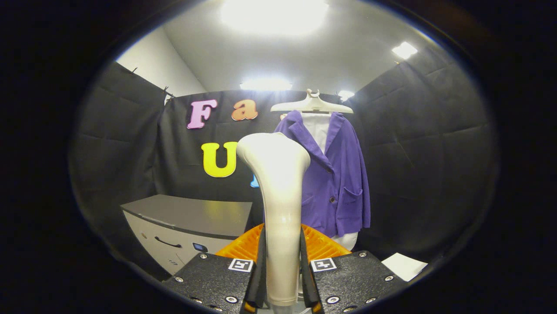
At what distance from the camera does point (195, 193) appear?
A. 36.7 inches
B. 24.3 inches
A.
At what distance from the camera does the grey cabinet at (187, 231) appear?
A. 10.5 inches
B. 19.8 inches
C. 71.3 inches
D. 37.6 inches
A.
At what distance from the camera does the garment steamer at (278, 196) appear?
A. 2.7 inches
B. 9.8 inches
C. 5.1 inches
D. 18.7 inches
C.
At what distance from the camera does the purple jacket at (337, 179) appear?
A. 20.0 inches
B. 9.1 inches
A.
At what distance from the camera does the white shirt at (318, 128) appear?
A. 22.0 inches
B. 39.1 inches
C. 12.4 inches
A.
